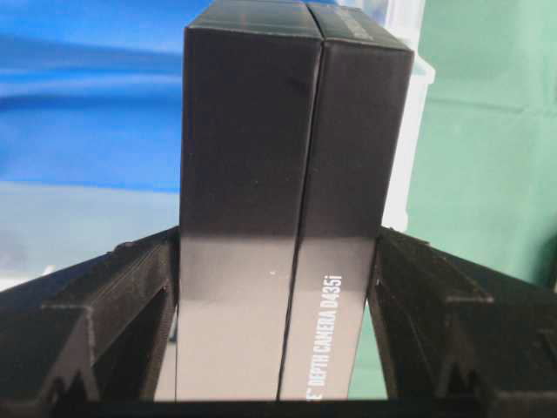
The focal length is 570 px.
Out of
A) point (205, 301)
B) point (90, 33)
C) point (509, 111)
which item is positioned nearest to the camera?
point (205, 301)

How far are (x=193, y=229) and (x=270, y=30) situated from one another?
0.05 meters

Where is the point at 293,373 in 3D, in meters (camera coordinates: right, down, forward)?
(0.005, 0.044, 0.158)

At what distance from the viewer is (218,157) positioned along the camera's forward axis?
123 millimetres

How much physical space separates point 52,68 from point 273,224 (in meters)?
0.32

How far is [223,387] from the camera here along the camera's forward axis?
0.524 ft

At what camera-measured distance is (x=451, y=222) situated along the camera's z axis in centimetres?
46.9

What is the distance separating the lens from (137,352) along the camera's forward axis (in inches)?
4.87

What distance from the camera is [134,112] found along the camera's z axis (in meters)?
0.40

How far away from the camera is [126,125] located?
1.334ft

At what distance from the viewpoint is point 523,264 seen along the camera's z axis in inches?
18.97

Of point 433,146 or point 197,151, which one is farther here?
point 433,146

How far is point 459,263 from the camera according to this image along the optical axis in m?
0.11

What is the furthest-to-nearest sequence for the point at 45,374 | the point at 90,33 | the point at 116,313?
the point at 90,33
the point at 116,313
the point at 45,374

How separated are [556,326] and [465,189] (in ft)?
1.30

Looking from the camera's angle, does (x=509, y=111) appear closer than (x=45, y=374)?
No

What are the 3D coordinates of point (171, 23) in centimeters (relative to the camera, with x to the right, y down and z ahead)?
(-7.0, -13.1, 38.6)

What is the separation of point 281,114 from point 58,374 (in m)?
0.07

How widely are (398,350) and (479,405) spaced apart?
1.72 inches

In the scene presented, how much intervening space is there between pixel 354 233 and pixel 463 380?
0.05 m

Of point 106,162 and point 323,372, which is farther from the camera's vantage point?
point 106,162

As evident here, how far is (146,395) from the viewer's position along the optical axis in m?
0.12

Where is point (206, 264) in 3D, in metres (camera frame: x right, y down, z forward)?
(-0.017, 0.012, 0.138)
